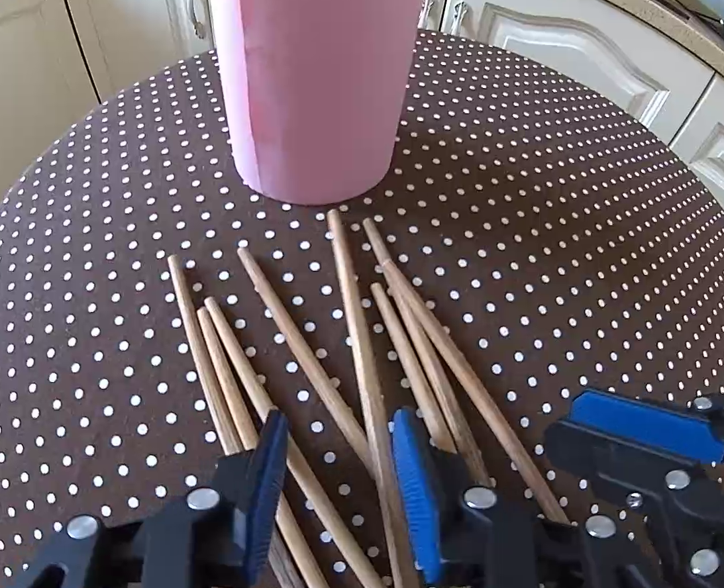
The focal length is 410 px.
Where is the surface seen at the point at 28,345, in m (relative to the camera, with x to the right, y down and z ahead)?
(-0.143, 0.020, 0.131)

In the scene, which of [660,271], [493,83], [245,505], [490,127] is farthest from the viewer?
[493,83]

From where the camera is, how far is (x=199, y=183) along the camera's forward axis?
18.2 cm

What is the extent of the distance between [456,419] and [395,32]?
13.4cm

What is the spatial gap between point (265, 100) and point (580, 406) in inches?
5.90

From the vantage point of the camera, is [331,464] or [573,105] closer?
[331,464]

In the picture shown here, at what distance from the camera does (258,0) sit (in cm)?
9.6

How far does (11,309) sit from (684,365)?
33.3 centimetres

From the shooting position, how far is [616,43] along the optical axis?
0.403 m

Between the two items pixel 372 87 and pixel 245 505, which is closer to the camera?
pixel 245 505

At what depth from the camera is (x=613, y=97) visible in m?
0.474

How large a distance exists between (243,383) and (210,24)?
722 mm

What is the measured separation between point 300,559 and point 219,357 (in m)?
0.075

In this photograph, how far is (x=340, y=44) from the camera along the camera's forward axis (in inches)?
4.43

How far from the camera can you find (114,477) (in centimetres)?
11.3

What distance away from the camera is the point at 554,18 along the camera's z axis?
418 millimetres

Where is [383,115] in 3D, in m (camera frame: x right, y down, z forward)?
(0.009, -0.070, 0.150)

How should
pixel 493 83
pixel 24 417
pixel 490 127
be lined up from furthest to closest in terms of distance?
1. pixel 493 83
2. pixel 490 127
3. pixel 24 417

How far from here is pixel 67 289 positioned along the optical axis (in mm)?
146

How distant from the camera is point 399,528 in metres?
0.115

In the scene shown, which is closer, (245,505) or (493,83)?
(245,505)

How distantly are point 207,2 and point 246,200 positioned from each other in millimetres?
628

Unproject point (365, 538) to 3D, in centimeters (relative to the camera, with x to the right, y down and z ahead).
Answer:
(0.2, 7.9, 11.5)
